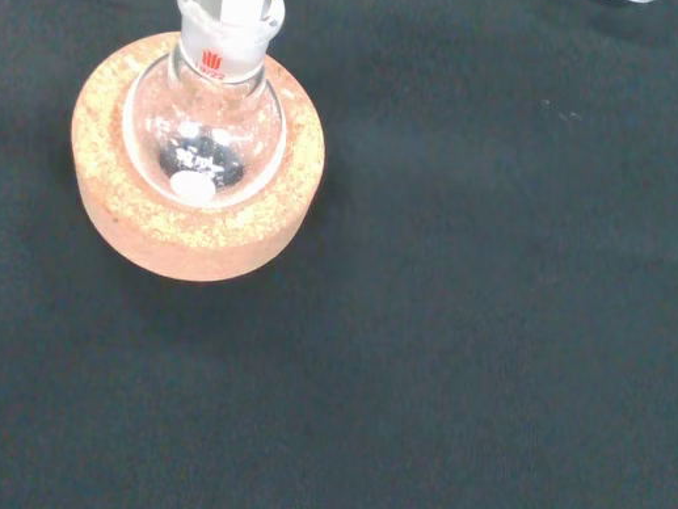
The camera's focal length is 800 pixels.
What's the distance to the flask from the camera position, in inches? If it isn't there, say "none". About 9.4 inches from the camera.
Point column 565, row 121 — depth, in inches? Point column 565, row 121 sits about 13.1 inches away.
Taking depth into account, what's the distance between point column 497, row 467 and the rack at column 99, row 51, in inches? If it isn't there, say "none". none
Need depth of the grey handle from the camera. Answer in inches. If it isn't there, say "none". none
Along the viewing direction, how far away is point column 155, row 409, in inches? Estimated at 10.0 inches.
